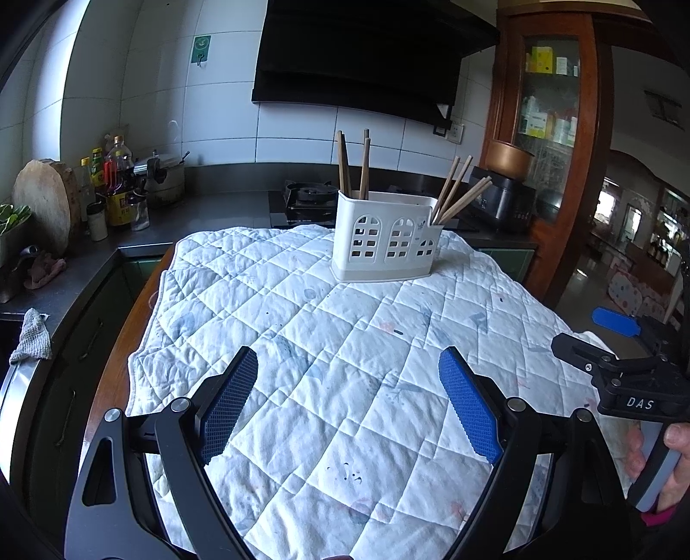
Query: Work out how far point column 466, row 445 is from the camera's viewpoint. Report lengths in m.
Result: 0.208 meters
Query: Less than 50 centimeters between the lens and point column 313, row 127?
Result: no
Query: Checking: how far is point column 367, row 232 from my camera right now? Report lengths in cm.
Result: 41.2 centimeters
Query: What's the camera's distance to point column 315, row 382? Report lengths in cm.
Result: 26.8 centimeters
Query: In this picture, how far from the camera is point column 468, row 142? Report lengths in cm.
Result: 120.7 centimeters
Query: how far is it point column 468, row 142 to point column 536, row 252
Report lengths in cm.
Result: 68.6 centimeters
